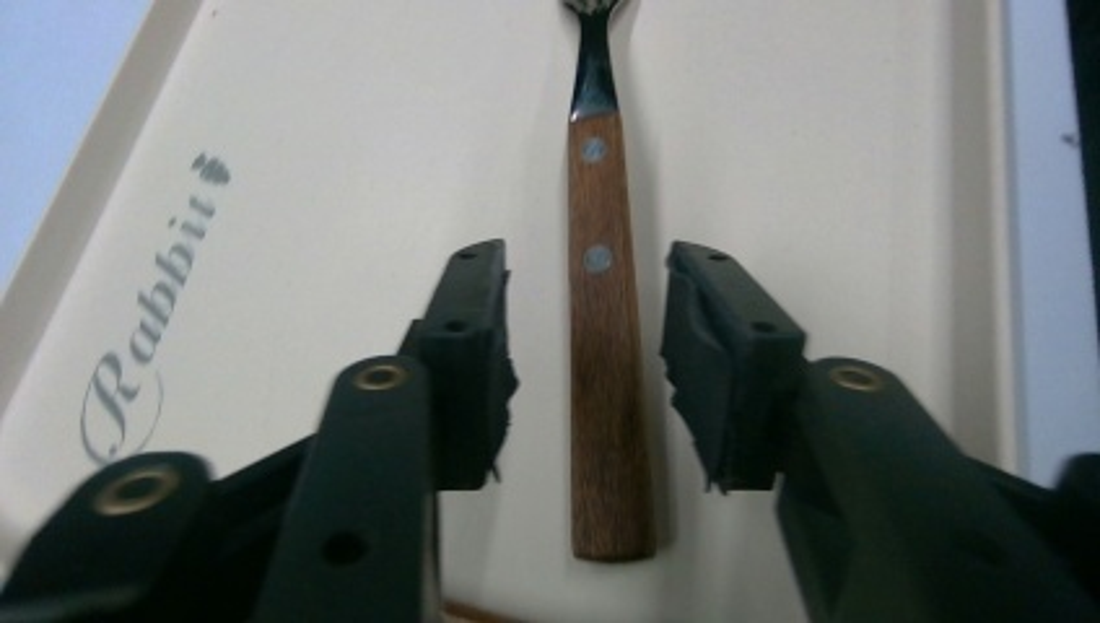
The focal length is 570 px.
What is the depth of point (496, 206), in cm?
15.3
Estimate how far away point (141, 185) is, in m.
0.195
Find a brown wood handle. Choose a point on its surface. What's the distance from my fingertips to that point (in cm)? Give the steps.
Where the fingertips would meet: at (600, 321), depth ≈ 11.2 cm
Brown wood handle: at (613, 489), depth ≈ 11.5 cm
Ahead = object depth - fingertip depth = 11.5 - 11.2 = 0.3 cm
Right of the fingertips ≈ 0.3 cm
Down from the fingertips ≈ 3.4 cm
Distance = sqrt(ahead^2 + right^2 + down^2) = sqrt(0.3^2 + 0.3^2 + 3.4^2) = 3.4 cm
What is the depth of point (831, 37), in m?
0.142
